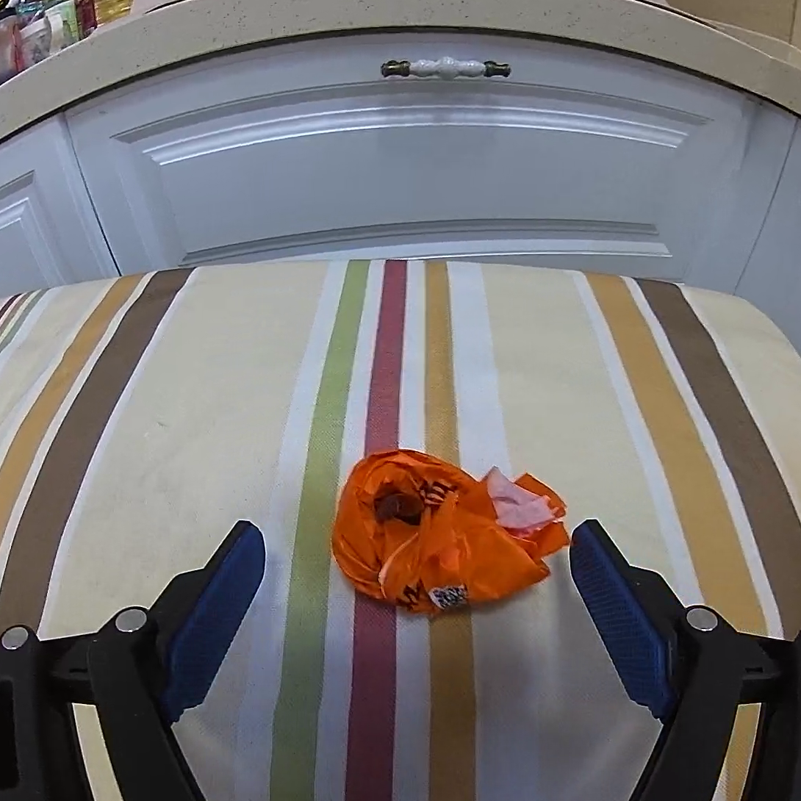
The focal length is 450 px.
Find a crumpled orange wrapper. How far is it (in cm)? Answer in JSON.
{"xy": [439, 536], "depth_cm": 11.2}
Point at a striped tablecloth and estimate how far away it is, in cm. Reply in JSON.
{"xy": [160, 405], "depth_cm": 16.9}
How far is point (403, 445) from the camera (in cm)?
15.7
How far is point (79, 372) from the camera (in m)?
0.184
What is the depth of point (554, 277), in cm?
22.8
